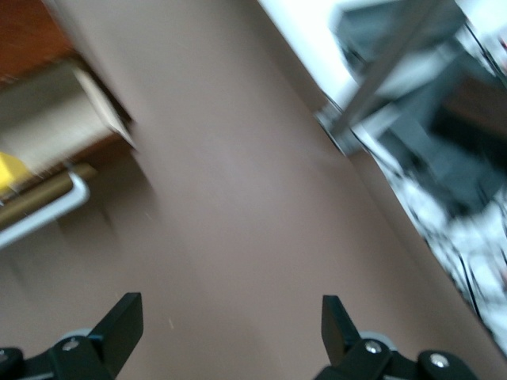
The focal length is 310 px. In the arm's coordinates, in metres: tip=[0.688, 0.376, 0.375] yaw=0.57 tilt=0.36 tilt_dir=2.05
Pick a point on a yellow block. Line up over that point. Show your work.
Yellow block: pixel (13, 169)
Going straight down, the gripper lands at: (241, 279)
Error right in the picture ≈ -0.323 m
Error up in the picture ≈ 0.160 m
Picture right, in the arm's axes = (cos(yaw), sin(yaw)) = (cos(0.57), sin(0.57)) = (0.842, 0.540)
Picture up, in the arm's axes = (-sin(yaw), cos(yaw)) = (-0.540, 0.842)
Move = error right · picture right + error up · picture up = -0.323 · (0.842, 0.540) + 0.160 · (-0.540, 0.842) = (-0.358, -0.040) m
Target = tip + move = (0.688, 0.376) + (-0.358, -0.040) = (0.330, 0.336) m
Distance to move = √((-0.358)² + (-0.040)²) = 0.360 m
Lined up already (within 0.02 m)? 0.360 ≥ 0.02, so no
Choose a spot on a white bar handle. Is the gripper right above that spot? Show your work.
White bar handle: pixel (78, 195)
Going straight down, the gripper lands at: (241, 279)
Error right in the picture ≈ -0.219 m
Error up in the picture ≈ 0.116 m
Picture right, in the arm's axes = (cos(yaw), sin(yaw)) = (cos(0.57), sin(0.57)) = (0.842, 0.540)
Picture up, in the arm's axes = (-sin(yaw), cos(yaw)) = (-0.540, 0.842)
Move = error right · picture right + error up · picture up = -0.219 · (0.842, 0.540) + 0.116 · (-0.540, 0.842) = (-0.247, -0.021) m
Target = tip + move = (0.688, 0.376) + (-0.247, -0.021) = (0.441, 0.355) m
Distance to move = √((-0.247)² + (-0.021)²) = 0.248 m
Lined up (within 0.02 m)? 0.248 ≥ 0.02, so no
